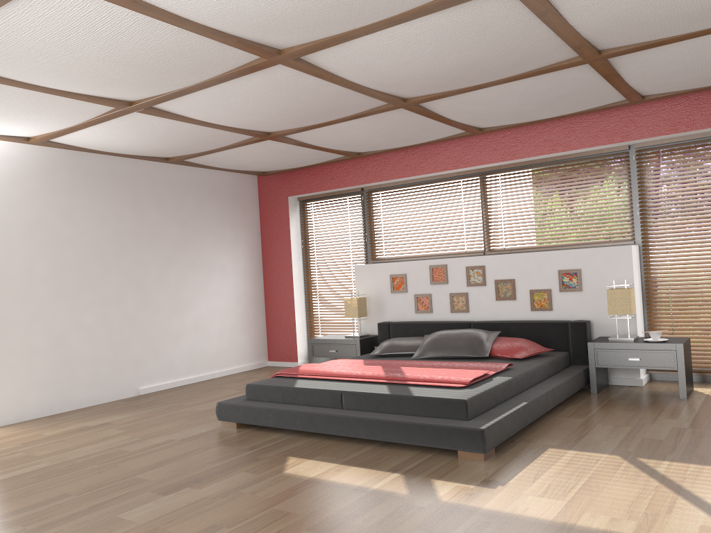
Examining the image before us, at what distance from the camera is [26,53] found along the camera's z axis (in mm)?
3172

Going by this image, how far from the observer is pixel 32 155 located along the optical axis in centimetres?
552

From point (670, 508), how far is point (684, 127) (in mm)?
3535

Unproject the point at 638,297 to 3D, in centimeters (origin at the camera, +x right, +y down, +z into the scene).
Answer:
(246, 27, 535)

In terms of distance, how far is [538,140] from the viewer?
578 centimetres

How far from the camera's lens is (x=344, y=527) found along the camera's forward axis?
267cm

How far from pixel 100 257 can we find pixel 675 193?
17.5ft

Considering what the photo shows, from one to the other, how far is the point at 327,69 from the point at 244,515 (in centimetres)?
259

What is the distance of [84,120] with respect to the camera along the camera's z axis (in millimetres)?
4601

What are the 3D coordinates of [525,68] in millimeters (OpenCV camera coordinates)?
(1108, -1288, 4002)

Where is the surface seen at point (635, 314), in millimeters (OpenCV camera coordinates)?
(2384, 405, 5239)

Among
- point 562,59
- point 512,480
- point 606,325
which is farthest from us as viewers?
point 606,325

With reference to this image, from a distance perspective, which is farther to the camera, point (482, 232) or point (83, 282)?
point (482, 232)

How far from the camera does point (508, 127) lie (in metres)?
5.67

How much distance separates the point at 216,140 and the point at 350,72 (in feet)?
6.55

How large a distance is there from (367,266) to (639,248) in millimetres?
2738

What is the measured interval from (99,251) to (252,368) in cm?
244

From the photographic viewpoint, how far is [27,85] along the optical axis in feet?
12.2

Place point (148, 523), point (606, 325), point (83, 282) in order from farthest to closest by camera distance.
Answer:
point (83, 282) > point (606, 325) > point (148, 523)

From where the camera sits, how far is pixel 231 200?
7.48 meters

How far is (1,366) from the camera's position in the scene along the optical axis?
5.20 m

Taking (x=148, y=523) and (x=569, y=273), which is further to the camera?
(x=569, y=273)
